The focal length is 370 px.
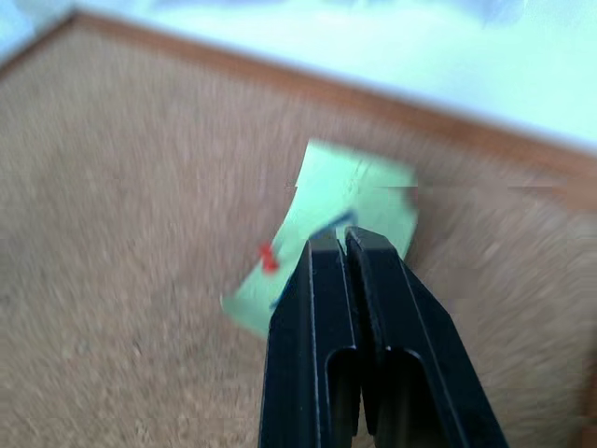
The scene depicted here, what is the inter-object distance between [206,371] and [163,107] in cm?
15.4

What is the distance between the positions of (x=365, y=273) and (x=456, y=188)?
0.335ft

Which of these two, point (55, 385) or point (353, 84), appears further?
point (353, 84)

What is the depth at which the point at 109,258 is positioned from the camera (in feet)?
0.533

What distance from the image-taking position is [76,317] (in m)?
0.149

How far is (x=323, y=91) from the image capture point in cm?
20.2

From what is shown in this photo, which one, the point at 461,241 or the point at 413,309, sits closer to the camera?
the point at 413,309

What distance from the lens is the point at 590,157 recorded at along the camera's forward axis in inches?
5.96

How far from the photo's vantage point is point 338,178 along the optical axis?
0.162m

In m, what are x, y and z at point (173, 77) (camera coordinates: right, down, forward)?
(-0.075, -0.091, 0.229)

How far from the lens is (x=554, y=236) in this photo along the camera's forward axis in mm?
138

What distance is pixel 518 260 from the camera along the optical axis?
0.443 ft

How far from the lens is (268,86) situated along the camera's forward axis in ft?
0.688

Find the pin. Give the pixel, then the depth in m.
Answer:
(269,258), 0.150 m

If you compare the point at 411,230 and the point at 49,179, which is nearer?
the point at 411,230

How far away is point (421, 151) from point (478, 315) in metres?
0.077

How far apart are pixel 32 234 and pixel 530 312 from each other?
0.216 m

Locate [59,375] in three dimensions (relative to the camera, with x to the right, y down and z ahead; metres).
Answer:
(-0.088, 0.057, 0.137)
